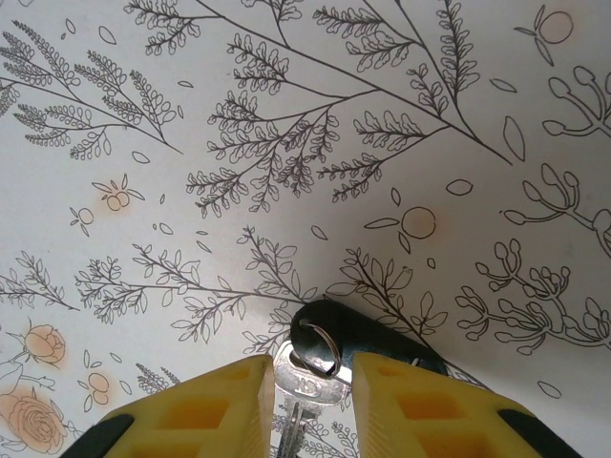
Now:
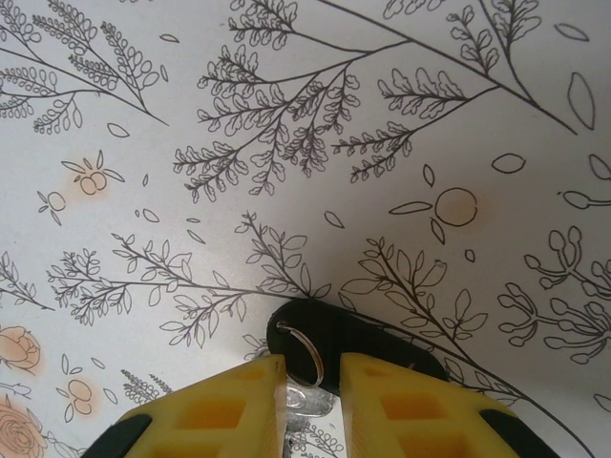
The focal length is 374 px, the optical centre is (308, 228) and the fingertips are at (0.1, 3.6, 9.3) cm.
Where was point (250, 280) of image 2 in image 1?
[249, 283]
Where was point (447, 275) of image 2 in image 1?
[413, 279]
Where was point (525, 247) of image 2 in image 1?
[476, 256]
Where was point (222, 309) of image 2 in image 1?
[225, 309]
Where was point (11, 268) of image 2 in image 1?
[44, 273]
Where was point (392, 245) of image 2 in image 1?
[367, 254]
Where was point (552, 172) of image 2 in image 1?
[494, 194]
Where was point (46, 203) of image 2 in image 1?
[77, 218]
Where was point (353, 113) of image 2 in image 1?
[334, 145]
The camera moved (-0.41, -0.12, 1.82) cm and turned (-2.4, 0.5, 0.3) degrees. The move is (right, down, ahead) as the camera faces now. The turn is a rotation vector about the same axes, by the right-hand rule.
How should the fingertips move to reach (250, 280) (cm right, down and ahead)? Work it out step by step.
Same point in image 1: (249, 283)
Lens distortion: small, but the parallax is too slight for a reliable depth
Depth ≈ 9.9 cm
Right of the camera = (x - centre x) · depth / focal length = (250 - 308) · 9.9 / 374 = -1.5 cm
Down from the camera = (y - centre y) · depth / focal length = (280 - 228) · 9.9 / 374 = 1.4 cm
Offset = (right, down, depth) - fingertips = (-1.5, 1.4, 9.9) - (0.1, 3.6, 9.3) = (-1.6, -2.2, 0.6) cm
Between the fingers? maybe
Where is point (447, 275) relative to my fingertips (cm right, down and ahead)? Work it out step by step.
Same point in image 1: (413, 279)
Lens distortion: small
Without the rotation = (413, 279) rotated by (2.4, -0.5, -0.3) degrees = (409, 262)
Disparity in x = 409 - 447 = -38 px
Pixels from centre = 409 - 308 = 101 px
Depth = (focal length · move right - pixels from centre · move ahead) / disparity = (374 · (-0.41) - 101 · 1.82) / (-38) = (-153.34 - 183.82) / (-38) = -337.16 / (-38) = 8.9 cm
Right of the camera = (x - centre x) · depth / focal length = (447 - 308) · 8.9 / 374 = 3.3 cm
Down from the camera = (y - centre y) · depth / focal length = (275 - 228) · 8.9 / 374 = 1.1 cm
Offset = (right, down, depth) - fingertips = (3.3, 1.1, 8.9) - (0.1, 3.6, 9.3) = (3.2, -2.5, -0.4) cm
Between the fingers? no
